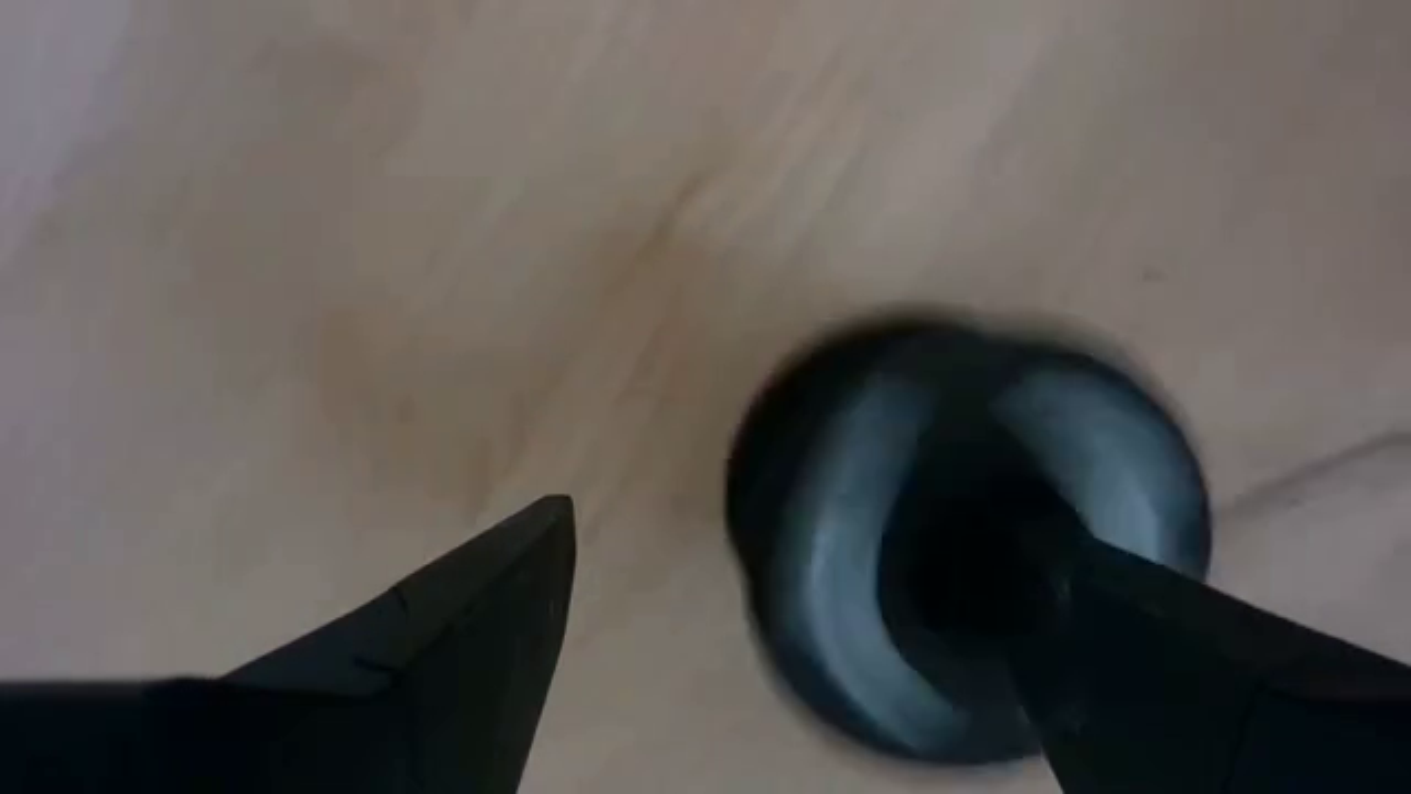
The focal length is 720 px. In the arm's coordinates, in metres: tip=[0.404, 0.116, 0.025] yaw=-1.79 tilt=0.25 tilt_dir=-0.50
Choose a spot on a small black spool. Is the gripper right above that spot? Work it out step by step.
Small black spool: pixel (938, 437)
Going straight down, the gripper lands at: (776, 527)
Gap right in the picture ≈ 0.017 m
Gap up in the picture ≈ 0.016 m
Picture right, in the arm's axes = (cos(yaw), sin(yaw)) = (cos(-1.79), sin(-1.79)) = (-0.217, -0.976)
Picture up, in the arm's axes = (-sin(yaw), cos(yaw)) = (0.976, -0.217)
Move = gap right * picture right + gap up * picture up = 0.017 * (-0.217, -0.976) + 0.016 * (0.976, -0.217) = (0.012, -0.020) m
Target = tip + move = (0.404, 0.116) + (0.012, -0.020) = (0.416, 0.096) m
Length of the move = sqrt(0.012^2 + (-0.020)^2) = 0.023 m
Lined up (within 0.02 m)? 0.023 >= 0.02, so no
